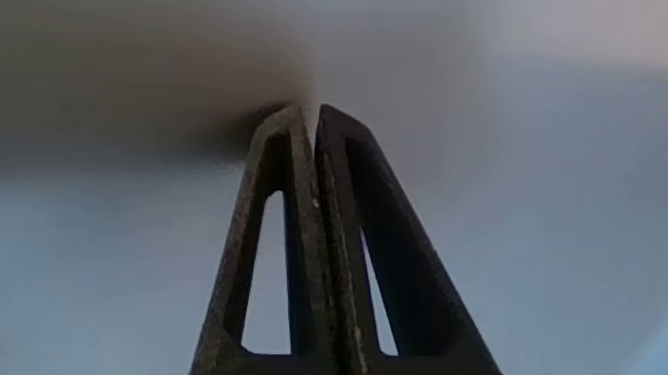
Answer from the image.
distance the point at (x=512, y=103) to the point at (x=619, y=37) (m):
0.070
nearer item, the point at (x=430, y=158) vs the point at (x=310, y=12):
point at (x=310, y=12)
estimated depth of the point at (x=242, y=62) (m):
0.369
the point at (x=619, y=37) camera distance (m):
0.447
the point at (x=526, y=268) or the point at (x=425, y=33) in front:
point at (x=425, y=33)
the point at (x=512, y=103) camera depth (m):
0.462
